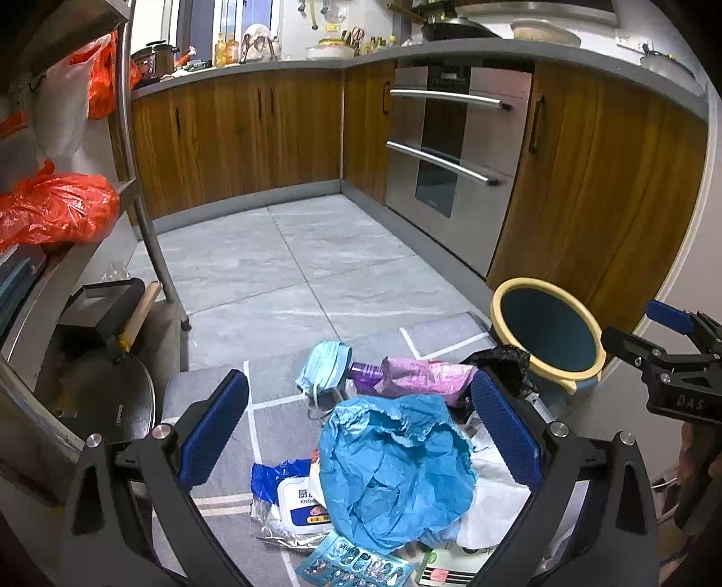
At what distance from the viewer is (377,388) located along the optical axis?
315 millimetres

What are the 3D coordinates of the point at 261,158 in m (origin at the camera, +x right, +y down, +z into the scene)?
(-0.488, -0.700, 1.231)

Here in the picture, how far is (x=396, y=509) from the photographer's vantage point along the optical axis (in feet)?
0.607

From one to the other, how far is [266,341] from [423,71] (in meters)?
0.978

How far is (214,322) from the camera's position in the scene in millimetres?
748

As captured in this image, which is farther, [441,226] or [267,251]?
[267,251]

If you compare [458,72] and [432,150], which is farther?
[432,150]

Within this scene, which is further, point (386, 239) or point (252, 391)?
point (386, 239)

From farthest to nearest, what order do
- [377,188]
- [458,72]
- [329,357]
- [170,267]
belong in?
1. [377,188]
2. [170,267]
3. [458,72]
4. [329,357]

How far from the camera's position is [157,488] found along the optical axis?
0.130ft

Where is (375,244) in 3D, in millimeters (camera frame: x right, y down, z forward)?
(74, -209, 1119)

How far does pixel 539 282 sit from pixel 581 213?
18.6 cm

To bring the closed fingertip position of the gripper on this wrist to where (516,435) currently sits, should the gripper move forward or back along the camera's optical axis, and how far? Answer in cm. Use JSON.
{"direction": "back", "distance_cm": 6.3}

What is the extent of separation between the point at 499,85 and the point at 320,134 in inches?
40.75

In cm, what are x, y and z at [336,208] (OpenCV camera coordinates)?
(-10.8, -45.6, 140.7)

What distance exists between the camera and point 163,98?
787mm

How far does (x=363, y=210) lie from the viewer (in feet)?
4.567

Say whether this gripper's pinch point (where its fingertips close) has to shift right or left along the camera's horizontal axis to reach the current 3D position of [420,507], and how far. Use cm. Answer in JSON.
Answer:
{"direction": "right", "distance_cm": 5.9}

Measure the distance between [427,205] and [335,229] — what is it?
457 mm

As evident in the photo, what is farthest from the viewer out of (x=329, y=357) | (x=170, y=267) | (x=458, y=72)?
(x=170, y=267)

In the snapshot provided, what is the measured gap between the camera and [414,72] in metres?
0.712

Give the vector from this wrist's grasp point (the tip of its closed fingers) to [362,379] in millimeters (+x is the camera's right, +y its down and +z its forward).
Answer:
(7, 72, 213)

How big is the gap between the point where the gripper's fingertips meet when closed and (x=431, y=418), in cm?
16.4

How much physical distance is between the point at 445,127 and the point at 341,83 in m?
0.809

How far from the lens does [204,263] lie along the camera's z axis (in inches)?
39.10

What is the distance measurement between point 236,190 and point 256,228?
28.9 cm

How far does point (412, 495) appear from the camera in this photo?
207mm
